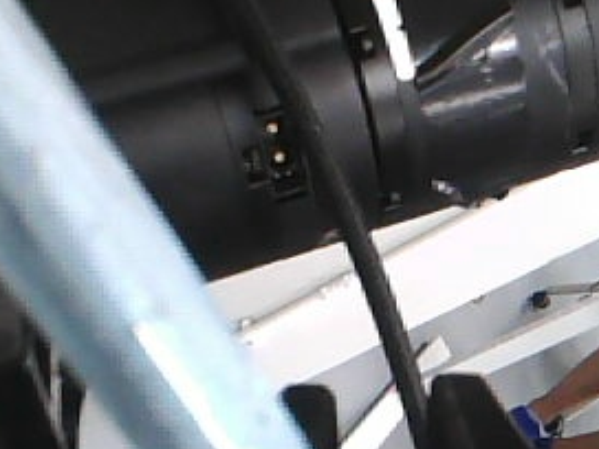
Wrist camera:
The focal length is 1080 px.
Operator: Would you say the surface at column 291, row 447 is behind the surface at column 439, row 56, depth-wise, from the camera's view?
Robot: no
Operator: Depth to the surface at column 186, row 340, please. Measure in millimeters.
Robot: 70 millimeters
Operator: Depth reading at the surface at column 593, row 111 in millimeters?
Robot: 208 millimeters
